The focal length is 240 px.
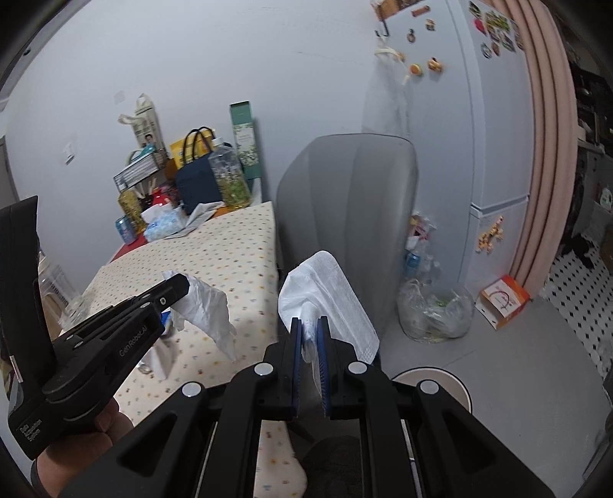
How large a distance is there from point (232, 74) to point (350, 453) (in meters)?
1.305

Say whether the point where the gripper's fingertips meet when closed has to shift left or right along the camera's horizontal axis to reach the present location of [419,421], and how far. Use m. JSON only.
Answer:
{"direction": "right", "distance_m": 0.034}

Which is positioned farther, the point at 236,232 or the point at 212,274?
the point at 236,232

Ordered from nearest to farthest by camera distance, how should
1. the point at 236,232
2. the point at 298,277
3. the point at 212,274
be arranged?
the point at 298,277 → the point at 212,274 → the point at 236,232

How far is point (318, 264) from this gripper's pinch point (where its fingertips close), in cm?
5.4

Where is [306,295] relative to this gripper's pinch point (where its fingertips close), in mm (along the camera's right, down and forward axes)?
(-1, -16, 22)

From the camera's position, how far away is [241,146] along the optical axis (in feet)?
2.945

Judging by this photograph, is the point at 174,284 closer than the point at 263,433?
Yes

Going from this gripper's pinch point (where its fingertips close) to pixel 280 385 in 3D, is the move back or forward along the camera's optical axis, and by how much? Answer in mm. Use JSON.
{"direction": "back", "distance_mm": 55}

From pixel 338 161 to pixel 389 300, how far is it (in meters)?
0.389

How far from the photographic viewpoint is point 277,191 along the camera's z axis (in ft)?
2.388

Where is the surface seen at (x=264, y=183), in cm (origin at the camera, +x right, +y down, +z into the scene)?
(-20.2, -38.4, 108.2)

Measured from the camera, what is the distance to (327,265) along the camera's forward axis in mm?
172

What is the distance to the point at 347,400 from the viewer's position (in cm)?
6.5

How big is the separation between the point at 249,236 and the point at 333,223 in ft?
0.824

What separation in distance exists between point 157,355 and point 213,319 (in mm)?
137

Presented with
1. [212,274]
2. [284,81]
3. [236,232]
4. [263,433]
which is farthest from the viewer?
[284,81]

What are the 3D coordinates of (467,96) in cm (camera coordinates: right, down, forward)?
(54.2, -55.8, 49.8)

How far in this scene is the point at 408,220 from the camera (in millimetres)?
396

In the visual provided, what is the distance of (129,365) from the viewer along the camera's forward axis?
0.078 meters

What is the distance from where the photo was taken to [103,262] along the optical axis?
1093 millimetres

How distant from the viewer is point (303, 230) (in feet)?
2.400

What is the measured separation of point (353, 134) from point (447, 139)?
17.94 inches

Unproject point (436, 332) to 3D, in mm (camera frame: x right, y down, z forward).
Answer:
(580, 311, 898)

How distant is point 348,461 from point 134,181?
3.998 ft

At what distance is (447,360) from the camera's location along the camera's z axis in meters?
0.843

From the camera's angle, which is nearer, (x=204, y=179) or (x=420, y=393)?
(x=420, y=393)
